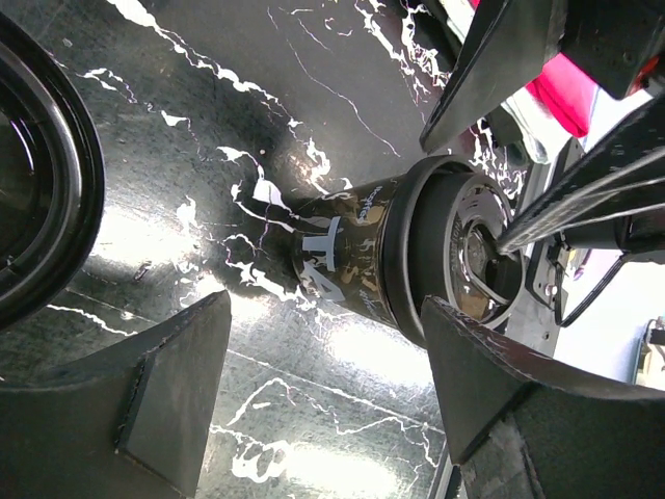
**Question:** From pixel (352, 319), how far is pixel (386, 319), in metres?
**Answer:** 0.107 metres

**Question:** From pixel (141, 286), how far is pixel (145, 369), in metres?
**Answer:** 0.127 metres

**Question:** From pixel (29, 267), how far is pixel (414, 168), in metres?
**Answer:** 0.136 metres

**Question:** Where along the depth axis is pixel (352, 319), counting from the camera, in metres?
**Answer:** Its depth is about 0.280 metres.

